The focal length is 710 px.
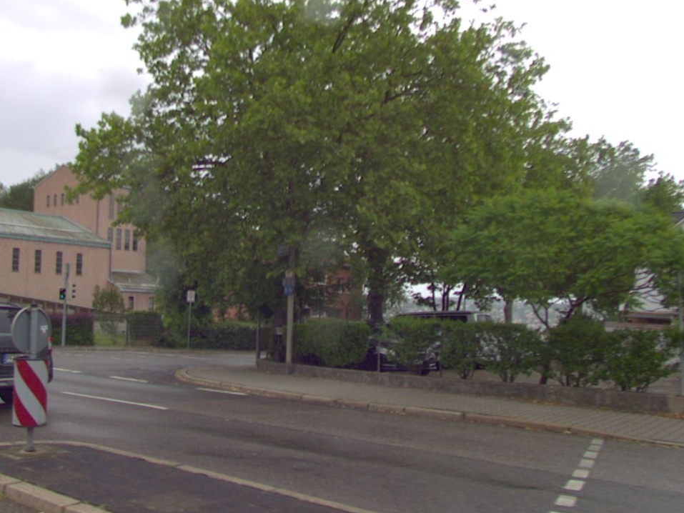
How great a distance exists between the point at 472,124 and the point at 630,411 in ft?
26.1

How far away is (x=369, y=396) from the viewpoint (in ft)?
44.3

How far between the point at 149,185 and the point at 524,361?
9892 millimetres

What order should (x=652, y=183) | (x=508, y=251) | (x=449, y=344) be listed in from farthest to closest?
(x=652, y=183) → (x=449, y=344) → (x=508, y=251)

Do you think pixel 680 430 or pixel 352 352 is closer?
pixel 680 430

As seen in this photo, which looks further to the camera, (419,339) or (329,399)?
(419,339)

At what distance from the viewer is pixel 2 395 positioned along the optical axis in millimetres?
10394

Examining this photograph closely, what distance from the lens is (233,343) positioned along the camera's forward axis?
44.6 m

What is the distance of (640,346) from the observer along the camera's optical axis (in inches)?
497

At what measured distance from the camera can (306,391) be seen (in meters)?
14.1

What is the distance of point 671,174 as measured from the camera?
72324 mm

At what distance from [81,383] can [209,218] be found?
278 inches

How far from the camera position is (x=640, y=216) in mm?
12856

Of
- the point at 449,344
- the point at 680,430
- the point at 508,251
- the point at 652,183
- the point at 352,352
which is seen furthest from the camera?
the point at 652,183

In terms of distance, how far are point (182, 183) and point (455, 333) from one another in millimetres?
9201

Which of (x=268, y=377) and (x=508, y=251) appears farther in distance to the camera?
(x=268, y=377)

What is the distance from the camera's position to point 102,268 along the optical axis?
73.7 m

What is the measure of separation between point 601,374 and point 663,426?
81.2 inches

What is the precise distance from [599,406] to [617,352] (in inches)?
37.0

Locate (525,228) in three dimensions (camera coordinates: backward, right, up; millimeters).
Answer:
(-15432, 3647, 542)

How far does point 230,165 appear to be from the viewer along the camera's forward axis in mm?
18922

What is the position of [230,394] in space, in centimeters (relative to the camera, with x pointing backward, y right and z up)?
(-1380, -219, -263)

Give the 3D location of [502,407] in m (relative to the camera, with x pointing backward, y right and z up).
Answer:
(-12.29, 2.57, -2.42)
